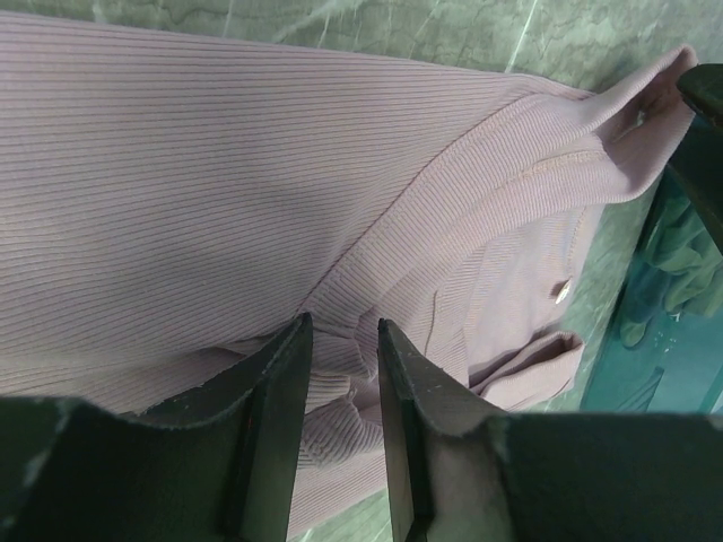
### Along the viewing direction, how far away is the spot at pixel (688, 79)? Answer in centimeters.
17.6 cm

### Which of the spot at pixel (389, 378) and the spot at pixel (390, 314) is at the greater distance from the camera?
the spot at pixel (390, 314)

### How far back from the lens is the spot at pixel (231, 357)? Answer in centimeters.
13.7 cm

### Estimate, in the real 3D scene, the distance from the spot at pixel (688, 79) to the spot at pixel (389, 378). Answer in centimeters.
18.2 cm

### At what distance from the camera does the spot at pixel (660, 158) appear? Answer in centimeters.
20.5 cm

